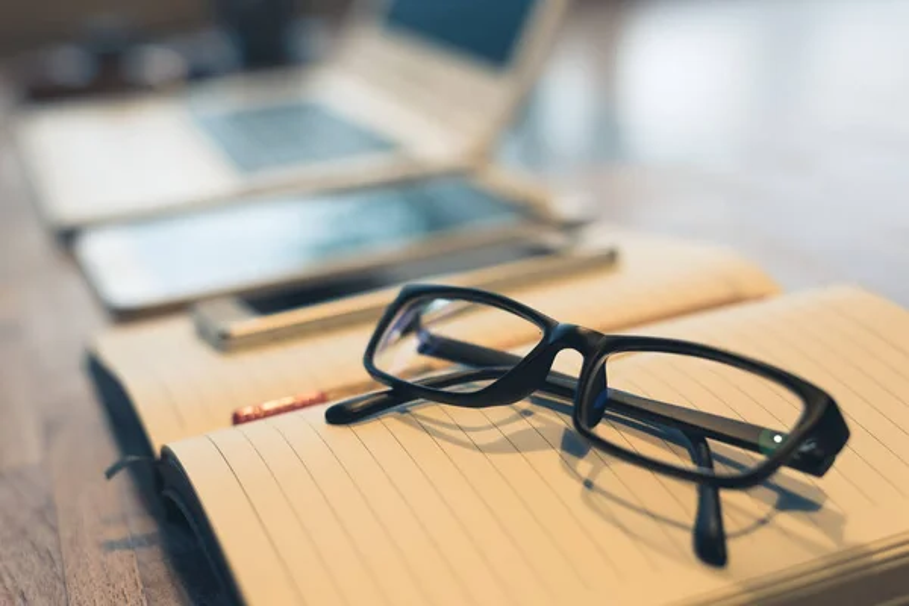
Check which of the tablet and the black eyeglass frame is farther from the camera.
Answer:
The tablet.
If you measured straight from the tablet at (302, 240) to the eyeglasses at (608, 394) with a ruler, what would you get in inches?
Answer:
10.9in.
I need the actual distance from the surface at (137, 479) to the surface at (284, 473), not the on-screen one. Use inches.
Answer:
4.3in.
